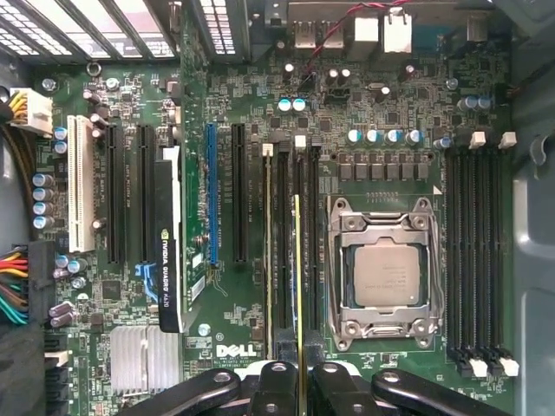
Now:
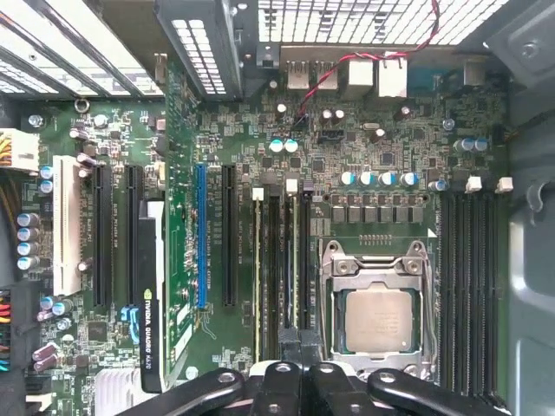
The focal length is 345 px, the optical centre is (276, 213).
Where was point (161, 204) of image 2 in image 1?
[177, 148]
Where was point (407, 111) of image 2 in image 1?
[411, 69]
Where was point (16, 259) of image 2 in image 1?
[32, 219]
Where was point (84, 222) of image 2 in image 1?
[97, 183]
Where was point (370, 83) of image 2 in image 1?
[376, 39]
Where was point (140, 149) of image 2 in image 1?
[152, 111]
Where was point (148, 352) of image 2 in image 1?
[166, 290]
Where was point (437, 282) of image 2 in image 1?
[443, 238]
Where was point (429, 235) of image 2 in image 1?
[435, 192]
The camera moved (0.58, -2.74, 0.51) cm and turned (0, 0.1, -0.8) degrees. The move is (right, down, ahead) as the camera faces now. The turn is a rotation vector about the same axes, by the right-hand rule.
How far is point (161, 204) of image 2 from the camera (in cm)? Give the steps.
In image 1: (177, 148)
Lens distortion: small
With the camera's turn undone = (177, 148) rotated by (0, -0.1, 0.8) degrees = (177, 147)
Parallax in y = 147 − 204 = -57 px
Pixels from centre = 147 − 213 = -66 px
Depth = (focal length × move down − pixels from centre × move ahead) ÷ parallax = (345 × (-2.74) − (-66) × 0.51) ÷ (-57) = (-945.3 − (-33.66)) ÷ (-57) = -911.64 ÷ (-57) = 16.0 cm
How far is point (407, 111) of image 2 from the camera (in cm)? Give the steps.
In image 1: (411, 69)
Lens distortion: small
With the camera's turn undone = (411, 69) rotated by (0, -0.1, 0.8) degrees = (412, 71)
Parallax in y = 71 − 111 = -40 px
Pixels from centre = 71 − 213 = -142 px
Depth = (focal length × move down − pixels from centre × move ahead) ÷ parallax = (345 × (-2.74) − (-142) × 0.51) ÷ (-40) = (-945.3 − (-72.42)) ÷ (-40) = -872.88 ÷ (-40) = 21.8 cm
